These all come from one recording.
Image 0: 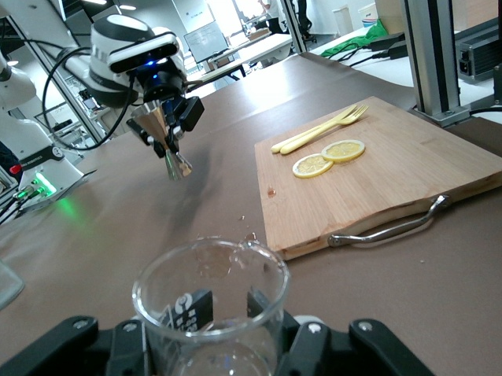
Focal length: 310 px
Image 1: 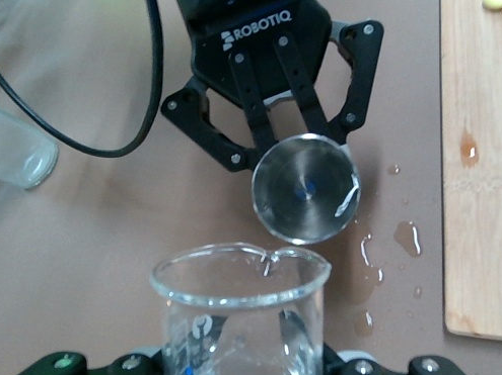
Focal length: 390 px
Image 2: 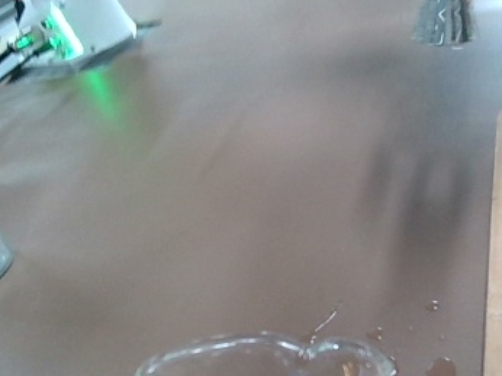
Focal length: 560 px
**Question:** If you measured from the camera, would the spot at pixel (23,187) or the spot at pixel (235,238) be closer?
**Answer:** The spot at pixel (235,238).

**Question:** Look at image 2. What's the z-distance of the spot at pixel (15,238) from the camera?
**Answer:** 60.1 cm.

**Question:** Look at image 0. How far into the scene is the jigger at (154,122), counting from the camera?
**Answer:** 43.2 cm.

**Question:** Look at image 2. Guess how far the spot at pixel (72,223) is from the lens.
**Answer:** 59.1 cm.

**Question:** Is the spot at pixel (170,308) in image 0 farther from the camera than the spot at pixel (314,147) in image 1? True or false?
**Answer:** False.

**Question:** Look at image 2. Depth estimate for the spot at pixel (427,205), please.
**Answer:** 43.3 cm.

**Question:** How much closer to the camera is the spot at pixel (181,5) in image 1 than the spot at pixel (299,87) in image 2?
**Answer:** 48.7 cm.

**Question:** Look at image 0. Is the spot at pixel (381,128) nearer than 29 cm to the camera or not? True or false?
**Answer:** False.

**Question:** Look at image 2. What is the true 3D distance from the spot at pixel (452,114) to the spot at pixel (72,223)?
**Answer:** 39.2 cm.

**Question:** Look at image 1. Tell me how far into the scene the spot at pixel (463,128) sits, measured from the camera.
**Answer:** 26.1 cm.

